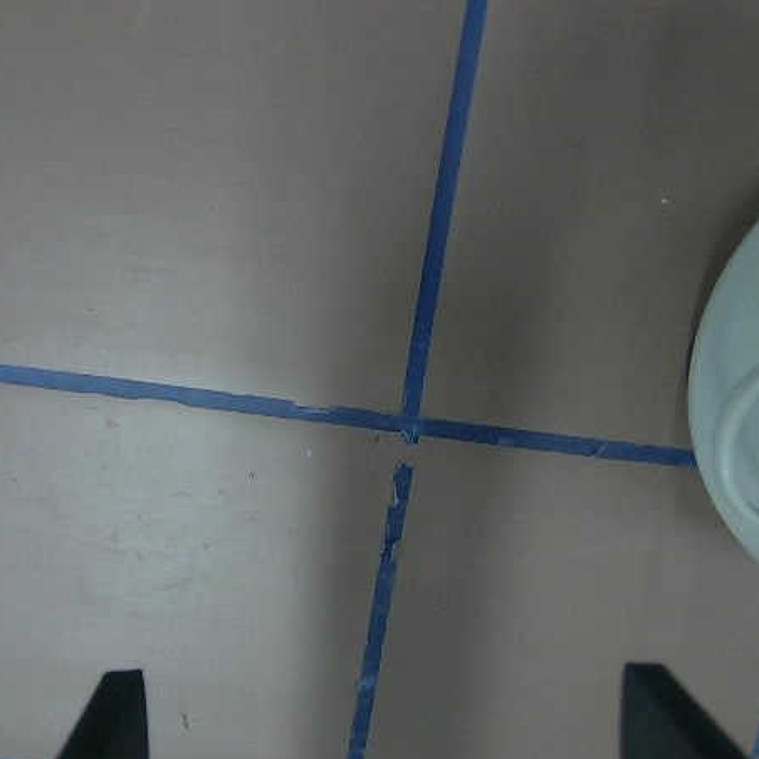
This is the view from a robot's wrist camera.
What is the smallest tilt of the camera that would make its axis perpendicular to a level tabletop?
12 deg.
